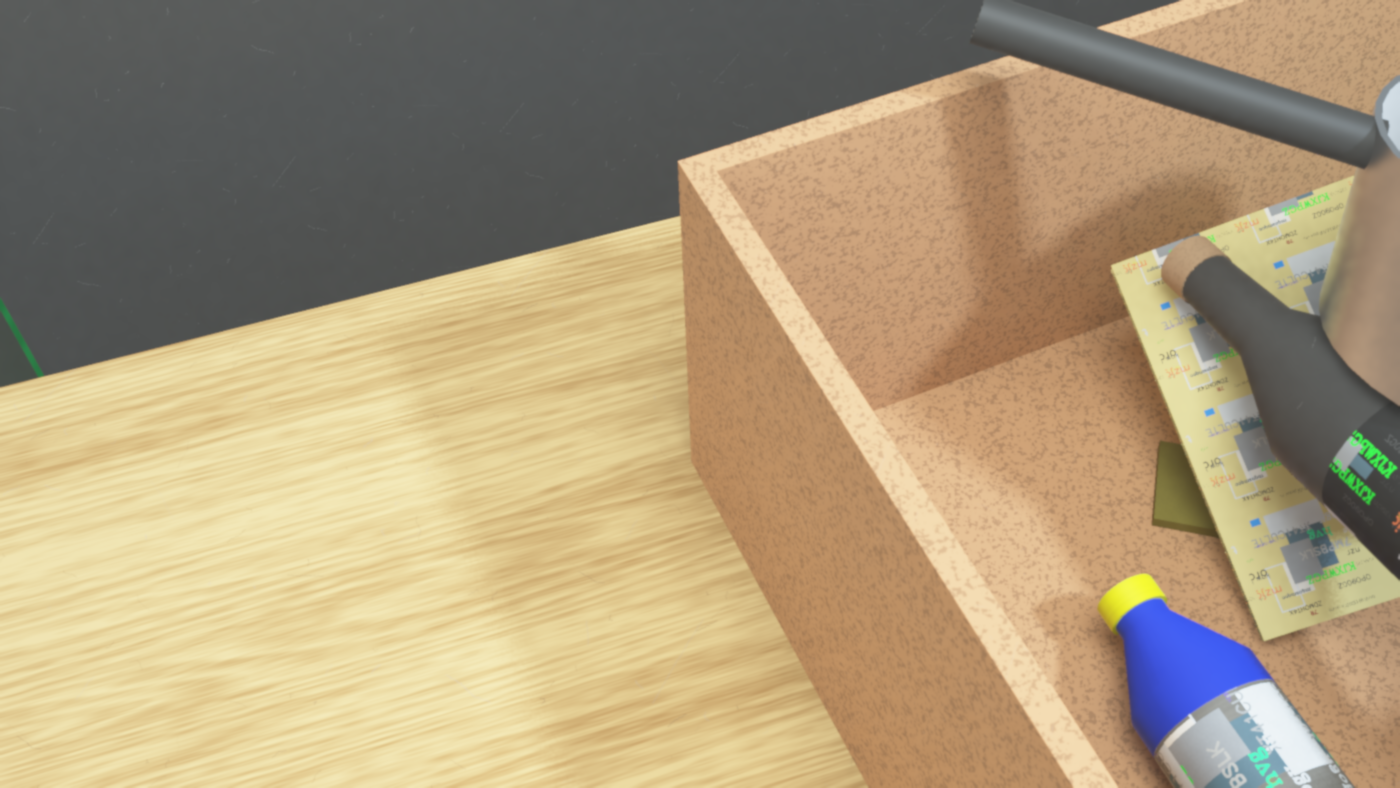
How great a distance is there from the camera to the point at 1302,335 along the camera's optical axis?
0.694 metres

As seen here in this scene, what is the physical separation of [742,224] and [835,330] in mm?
155

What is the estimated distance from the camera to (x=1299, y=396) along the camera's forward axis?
2.212 feet

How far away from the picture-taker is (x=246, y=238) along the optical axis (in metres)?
1.103

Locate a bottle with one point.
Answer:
[1209, 702]

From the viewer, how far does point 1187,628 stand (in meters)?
0.704

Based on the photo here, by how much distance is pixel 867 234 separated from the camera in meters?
0.737

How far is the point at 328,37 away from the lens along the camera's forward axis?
999 millimetres

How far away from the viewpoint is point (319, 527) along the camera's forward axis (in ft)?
2.680

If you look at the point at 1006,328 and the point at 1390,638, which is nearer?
the point at 1390,638

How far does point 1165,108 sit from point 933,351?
17.3cm

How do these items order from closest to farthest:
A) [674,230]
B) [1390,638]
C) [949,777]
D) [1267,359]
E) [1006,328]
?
1. [949,777]
2. [1267,359]
3. [1390,638]
4. [1006,328]
5. [674,230]

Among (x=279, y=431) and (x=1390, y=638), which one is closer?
(x=1390, y=638)

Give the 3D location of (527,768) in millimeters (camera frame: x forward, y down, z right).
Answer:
(729, 177, -81)

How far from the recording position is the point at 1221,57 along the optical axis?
29.53 inches

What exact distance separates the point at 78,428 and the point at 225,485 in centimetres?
9.9

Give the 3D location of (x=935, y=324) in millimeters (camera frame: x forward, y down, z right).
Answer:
(816, -37, 124)

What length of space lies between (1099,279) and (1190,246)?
90mm
